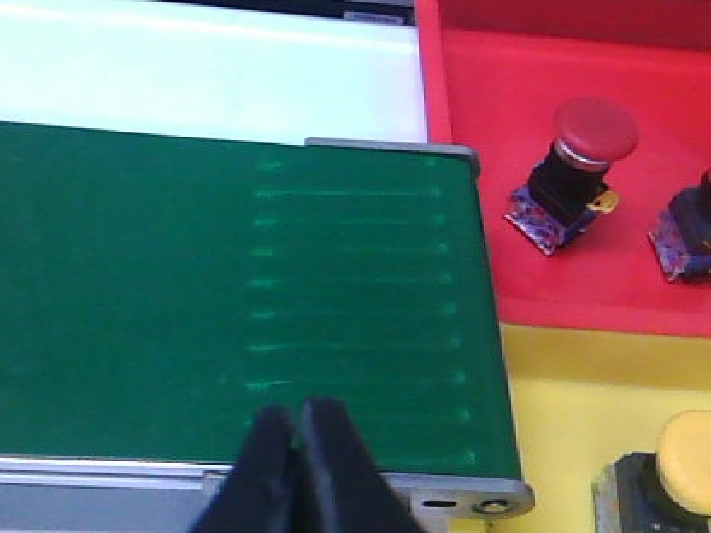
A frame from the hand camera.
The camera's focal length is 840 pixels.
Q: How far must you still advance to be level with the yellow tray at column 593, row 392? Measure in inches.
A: 9.5 inches.
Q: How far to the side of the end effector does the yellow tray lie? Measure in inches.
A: Right: 5.2 inches.
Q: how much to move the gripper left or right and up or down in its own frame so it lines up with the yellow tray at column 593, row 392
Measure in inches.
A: Right: 5.2 inches / down: 5.1 inches.
